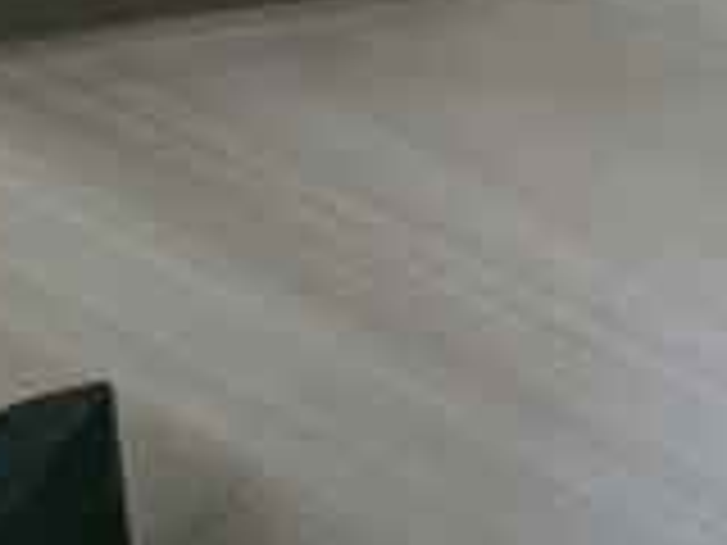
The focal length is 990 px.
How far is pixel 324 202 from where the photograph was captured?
12.6 centimetres

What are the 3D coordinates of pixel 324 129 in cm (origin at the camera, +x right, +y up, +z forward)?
(-0.5, 1.8, 13.3)

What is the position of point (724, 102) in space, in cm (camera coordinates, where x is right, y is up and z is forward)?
(4.8, 2.3, 13.0)

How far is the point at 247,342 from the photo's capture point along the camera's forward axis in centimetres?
11.6

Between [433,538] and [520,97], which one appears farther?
[520,97]

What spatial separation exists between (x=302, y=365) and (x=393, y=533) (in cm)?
2.3

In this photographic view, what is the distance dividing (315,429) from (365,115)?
45 millimetres

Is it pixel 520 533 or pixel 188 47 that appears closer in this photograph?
pixel 520 533

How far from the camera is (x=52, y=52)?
0.475ft

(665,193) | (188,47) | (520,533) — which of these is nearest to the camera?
(520,533)

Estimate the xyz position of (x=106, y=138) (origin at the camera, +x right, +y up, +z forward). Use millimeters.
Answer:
(-33, 17, 135)

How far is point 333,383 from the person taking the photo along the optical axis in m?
0.112

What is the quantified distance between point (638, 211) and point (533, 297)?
0.060 feet

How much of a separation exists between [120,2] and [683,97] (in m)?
0.079

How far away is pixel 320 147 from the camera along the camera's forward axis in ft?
0.431

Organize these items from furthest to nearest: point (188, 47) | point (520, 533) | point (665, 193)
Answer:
1. point (188, 47)
2. point (665, 193)
3. point (520, 533)

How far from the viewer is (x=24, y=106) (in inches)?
5.49

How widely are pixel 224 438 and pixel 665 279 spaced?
0.055 m

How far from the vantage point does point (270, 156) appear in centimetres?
13.1

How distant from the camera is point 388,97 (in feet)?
0.443

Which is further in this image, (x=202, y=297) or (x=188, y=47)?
(x=188, y=47)

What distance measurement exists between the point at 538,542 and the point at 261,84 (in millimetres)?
73

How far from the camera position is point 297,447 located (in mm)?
108
